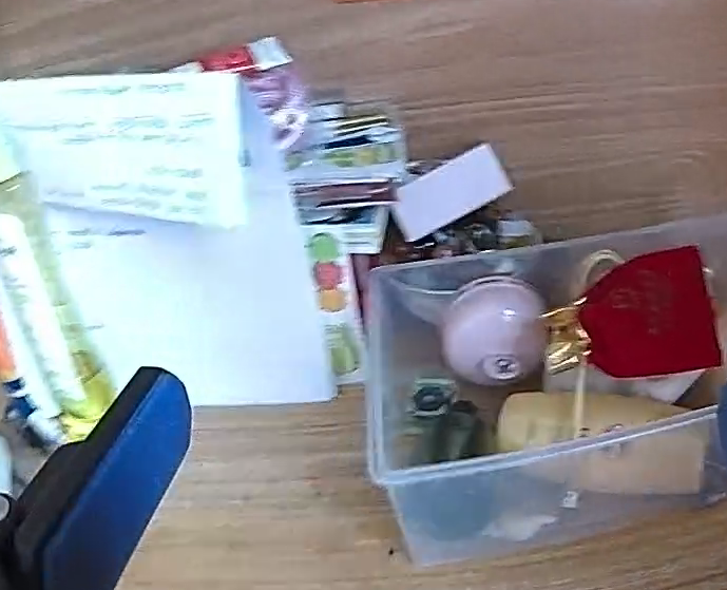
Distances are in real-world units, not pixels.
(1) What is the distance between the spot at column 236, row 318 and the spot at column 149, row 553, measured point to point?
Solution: 14.4 centimetres
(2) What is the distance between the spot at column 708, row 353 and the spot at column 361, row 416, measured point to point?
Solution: 19.9 centimetres
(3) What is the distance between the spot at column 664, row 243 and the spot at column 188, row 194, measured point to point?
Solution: 27.1 centimetres
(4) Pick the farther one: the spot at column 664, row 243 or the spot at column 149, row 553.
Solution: the spot at column 664, row 243
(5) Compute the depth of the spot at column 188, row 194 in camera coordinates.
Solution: 28.5 centimetres
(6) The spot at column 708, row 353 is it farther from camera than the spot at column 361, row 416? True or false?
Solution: false
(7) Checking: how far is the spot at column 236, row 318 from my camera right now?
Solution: 37.3 centimetres
